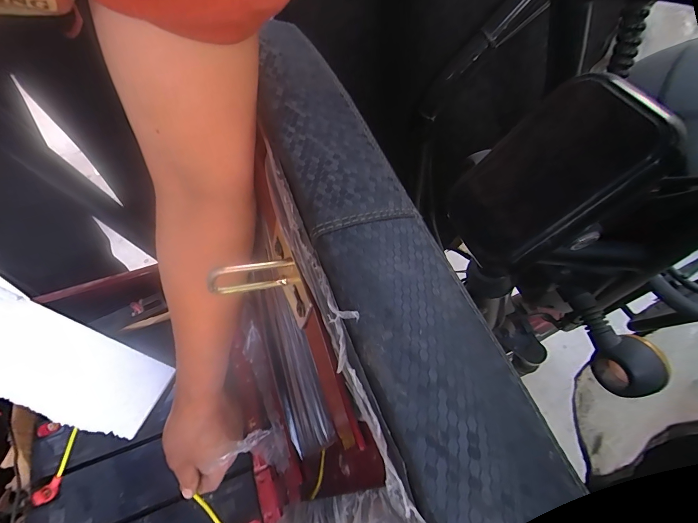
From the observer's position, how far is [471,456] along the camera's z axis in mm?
119

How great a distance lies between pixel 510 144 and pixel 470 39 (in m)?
0.29

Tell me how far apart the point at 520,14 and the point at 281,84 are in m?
0.37

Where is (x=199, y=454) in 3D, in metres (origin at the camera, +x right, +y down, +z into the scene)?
(-0.149, 0.193, 0.337)

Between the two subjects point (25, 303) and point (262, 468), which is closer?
point (262, 468)

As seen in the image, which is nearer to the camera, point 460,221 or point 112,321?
point 460,221

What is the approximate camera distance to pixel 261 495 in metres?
0.37

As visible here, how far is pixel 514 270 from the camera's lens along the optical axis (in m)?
0.24

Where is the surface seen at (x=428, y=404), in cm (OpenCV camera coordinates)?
(3.0, 5.4, 12.7)

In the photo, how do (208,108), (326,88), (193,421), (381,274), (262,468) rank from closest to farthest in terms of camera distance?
(381,274)
(208,108)
(326,88)
(193,421)
(262,468)

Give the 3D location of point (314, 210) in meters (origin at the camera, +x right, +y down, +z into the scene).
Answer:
(-0.018, -0.026, 0.173)

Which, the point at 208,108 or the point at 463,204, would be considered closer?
the point at 208,108

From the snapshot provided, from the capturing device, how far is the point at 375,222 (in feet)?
0.57

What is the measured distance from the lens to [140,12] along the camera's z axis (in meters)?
0.15

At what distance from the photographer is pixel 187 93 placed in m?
0.19

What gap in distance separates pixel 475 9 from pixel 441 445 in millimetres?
483

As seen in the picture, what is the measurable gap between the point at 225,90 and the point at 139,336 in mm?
429

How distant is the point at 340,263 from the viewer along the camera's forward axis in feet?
0.52

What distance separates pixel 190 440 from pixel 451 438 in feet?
1.02

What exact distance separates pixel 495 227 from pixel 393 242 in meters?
0.11

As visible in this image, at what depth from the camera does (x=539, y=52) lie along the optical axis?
0.42 meters

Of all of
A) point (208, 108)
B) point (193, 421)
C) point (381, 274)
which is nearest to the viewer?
point (381, 274)

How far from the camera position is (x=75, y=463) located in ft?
1.39
